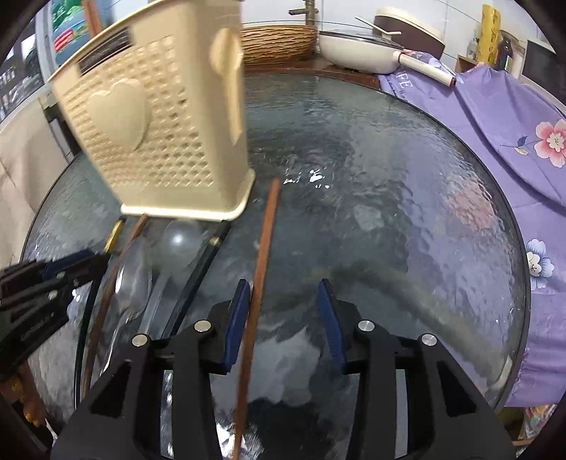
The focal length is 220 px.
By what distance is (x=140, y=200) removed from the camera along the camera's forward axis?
0.16m

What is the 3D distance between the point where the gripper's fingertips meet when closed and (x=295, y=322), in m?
0.02

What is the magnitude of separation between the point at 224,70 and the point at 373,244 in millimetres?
151

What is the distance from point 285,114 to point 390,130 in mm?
155

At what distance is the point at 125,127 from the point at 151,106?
29 millimetres

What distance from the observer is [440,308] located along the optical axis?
0.12m

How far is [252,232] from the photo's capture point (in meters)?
0.16

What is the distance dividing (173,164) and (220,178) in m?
0.03

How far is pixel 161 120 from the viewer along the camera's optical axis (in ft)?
0.32

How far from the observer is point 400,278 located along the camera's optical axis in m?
0.13

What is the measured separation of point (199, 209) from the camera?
6.43 inches

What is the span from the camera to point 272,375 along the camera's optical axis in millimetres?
101

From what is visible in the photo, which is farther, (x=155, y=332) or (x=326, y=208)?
(x=326, y=208)

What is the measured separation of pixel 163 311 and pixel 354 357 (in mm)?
119

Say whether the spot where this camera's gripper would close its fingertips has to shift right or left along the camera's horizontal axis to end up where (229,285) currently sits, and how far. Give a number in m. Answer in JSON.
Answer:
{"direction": "left", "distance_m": 0.036}

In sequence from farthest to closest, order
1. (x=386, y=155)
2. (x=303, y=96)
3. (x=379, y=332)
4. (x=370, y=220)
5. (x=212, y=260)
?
(x=303, y=96), (x=386, y=155), (x=370, y=220), (x=212, y=260), (x=379, y=332)

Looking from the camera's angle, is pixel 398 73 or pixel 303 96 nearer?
pixel 303 96

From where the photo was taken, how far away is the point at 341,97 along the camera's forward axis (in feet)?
1.15

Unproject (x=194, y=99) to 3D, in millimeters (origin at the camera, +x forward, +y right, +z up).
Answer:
(89, -44, 65)

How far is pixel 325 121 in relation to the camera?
27.4 centimetres

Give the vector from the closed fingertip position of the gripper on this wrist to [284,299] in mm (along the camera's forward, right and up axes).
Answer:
(0, 0, -7)

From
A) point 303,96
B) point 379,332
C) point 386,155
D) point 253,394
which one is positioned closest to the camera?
point 379,332

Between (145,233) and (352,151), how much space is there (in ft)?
0.74

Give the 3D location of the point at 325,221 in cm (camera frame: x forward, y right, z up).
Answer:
(16.5, 3.3, 0.5)

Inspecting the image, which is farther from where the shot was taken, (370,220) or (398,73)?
(398,73)

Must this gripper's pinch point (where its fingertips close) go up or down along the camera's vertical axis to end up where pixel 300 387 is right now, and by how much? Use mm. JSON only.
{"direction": "down", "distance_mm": 51}

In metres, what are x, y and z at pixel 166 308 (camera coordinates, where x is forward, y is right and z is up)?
(0.122, -0.077, -0.052)
